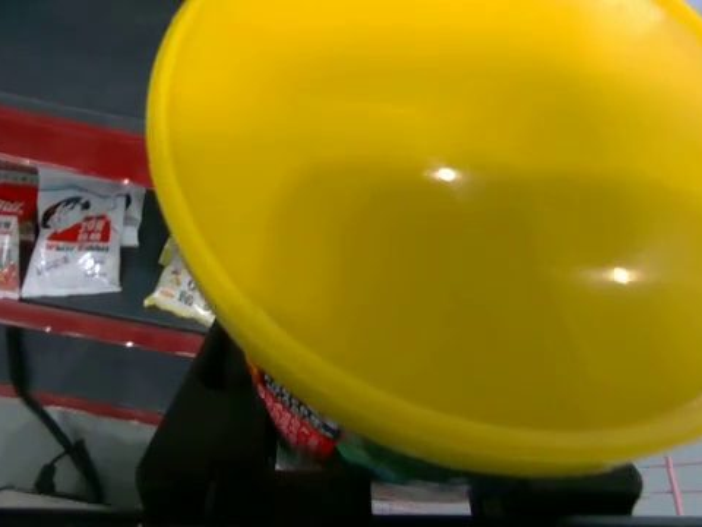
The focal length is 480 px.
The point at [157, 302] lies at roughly 0.682 meters from the camera.
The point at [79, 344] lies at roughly 1.018 meters from the camera.
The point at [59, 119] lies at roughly 0.327 meters from the camera.
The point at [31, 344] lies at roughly 1.005 meters from the camera.
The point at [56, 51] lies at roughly 0.357 meters from the camera.
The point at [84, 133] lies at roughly 0.329 meters from the camera.
